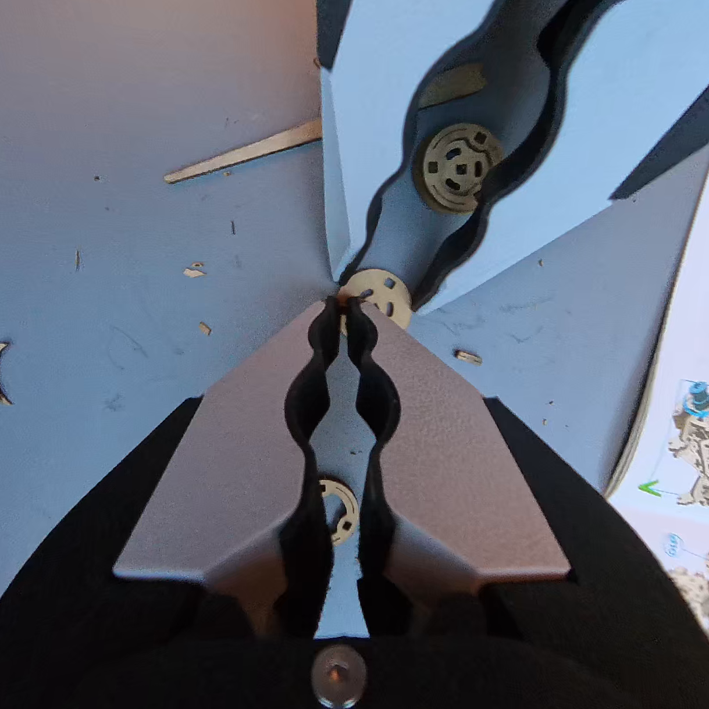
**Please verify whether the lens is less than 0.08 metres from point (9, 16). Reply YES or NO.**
NO

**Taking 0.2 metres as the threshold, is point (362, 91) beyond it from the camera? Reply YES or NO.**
NO

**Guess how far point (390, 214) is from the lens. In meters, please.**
0.153

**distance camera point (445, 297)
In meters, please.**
0.141

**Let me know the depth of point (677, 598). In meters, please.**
0.062

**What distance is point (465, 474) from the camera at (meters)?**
0.079

